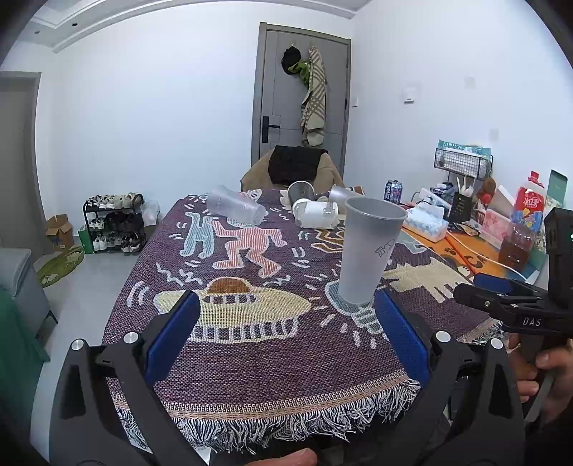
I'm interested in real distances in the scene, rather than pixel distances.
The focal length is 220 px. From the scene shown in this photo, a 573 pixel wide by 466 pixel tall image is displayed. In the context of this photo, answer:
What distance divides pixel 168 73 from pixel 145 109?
0.377 m

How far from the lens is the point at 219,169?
183.0 centimetres

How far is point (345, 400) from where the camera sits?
0.565ft

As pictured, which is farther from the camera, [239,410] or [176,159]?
[176,159]

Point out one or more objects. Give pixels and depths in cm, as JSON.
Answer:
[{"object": "grey metal cup", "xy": [369, 247], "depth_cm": 26.0}, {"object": "patterned woven cloth", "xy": [251, 358], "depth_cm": 22.1}]

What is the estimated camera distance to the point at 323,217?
0.538m

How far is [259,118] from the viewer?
5.648 ft

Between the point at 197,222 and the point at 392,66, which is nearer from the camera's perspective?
the point at 197,222

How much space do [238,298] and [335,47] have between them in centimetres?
229.0

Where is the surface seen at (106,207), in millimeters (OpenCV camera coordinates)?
(-1586, -194, 1458)

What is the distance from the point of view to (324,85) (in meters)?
1.602

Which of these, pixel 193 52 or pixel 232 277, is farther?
pixel 193 52

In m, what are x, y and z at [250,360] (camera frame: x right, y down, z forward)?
(-0.041, 0.150, 0.218)

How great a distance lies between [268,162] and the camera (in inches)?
49.09

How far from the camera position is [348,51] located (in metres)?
1.574

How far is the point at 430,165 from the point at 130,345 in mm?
1387

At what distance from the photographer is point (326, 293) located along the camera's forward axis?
0.339 meters

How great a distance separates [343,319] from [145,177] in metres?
2.021
